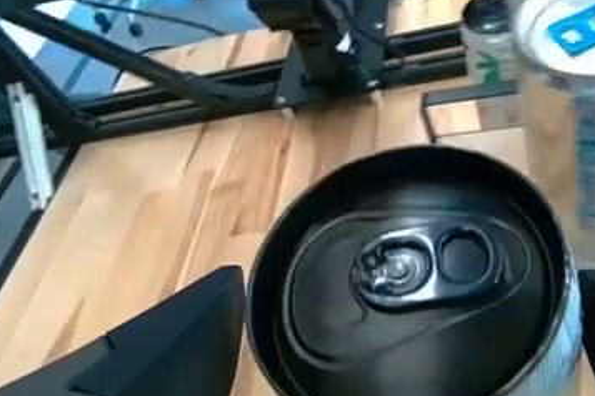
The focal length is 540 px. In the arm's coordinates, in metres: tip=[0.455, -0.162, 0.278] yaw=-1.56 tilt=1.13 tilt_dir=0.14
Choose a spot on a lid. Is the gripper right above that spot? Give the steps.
Lid: at (412, 272)
Where the gripper would land: (424, 287)
Error right in the picture ≈ 0.000 m
Error up in the picture ≈ -0.007 m (measured in the arm's xy plane; from this camera angle, the point appears above the landing spot)
Picture right, in the arm's axes = (cos(yaw), sin(yaw)) = (cos(-1.56), sin(-1.56)) = (0.011, -1.000)
Picture up, in the arm's axes = (-sin(yaw), cos(yaw)) = (1.000, 0.011)
Move = error right × picture right + error up × picture up = 0.000 × (0.011, -1.000) + (-0.007) × (1.000, 0.011) = (-0.007, 0.000) m
Goal = tip + move = (0.455, -0.162) + (-0.007, 0.000) = (0.448, -0.162) m
Length of the move = √((-0.007)² + 0.000²) = 0.007 m
Lined up (within 0.02 m)? 0.007 < 0.02, so yes
